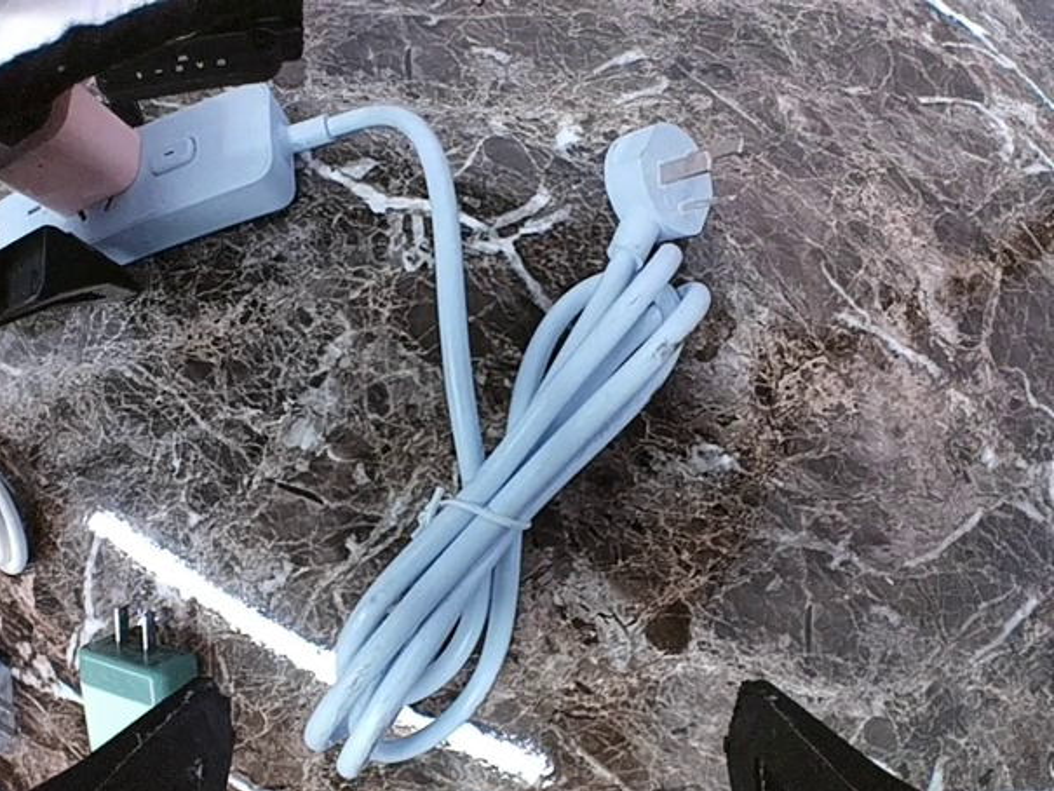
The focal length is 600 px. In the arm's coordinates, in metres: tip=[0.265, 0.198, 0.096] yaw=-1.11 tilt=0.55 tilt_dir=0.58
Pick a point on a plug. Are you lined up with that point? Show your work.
Plug: pixel (131, 675)
Going straight down, the gripper lands at: (502, 626)
Gap right in the picture ≈ -0.122 m
Gap up in the picture ≈ -0.024 m
Picture right, in the arm's axes = (cos(yaw), sin(yaw)) = (cos(-1.11), sin(-1.11)) = (0.445, -0.896)
Picture up, in the arm's axes = (-sin(yaw), cos(yaw)) = (0.896, 0.445)
Move = gap right × picture right + gap up × picture up = -0.122 × (0.445, -0.896) + (-0.024) × (0.896, 0.445) = (-0.076, 0.099) m
New position = tip + move = (0.265, 0.198) + (-0.076, 0.099) = (0.189, 0.297) m
Distance to move = √((-0.076)² + 0.099²) = 0.125 m
Lined up (within 0.02 m)? 0.125 ≥ 0.02, so no
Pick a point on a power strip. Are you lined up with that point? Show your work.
Power strip: pixel (215, 157)
Going straight down, the gripper lands at: (502, 626)
Gap right in the picture ≈ -0.094 m
Gap up in the picture ≈ 0.148 m
Picture right, in the arm's axes = (cos(yaw), sin(yaw)) = (cos(-1.11), sin(-1.11)) = (0.445, -0.896)
Picture up, in the arm's axes = (-sin(yaw), cos(yaw)) = (0.896, 0.445)
Move = gap right × picture right + gap up × picture up = -0.094 × (0.445, -0.896) + 0.148 × (0.896, 0.445) = (0.091, 0.150) m
New position = tip + move = (0.265, 0.198) + (0.091, 0.150) = (0.356, 0.348) m
Distance to move = √(0.091² + 0.150²) = 0.175 m
Lined up (within 0.02 m)? 0.175 ≥ 0.02, so no
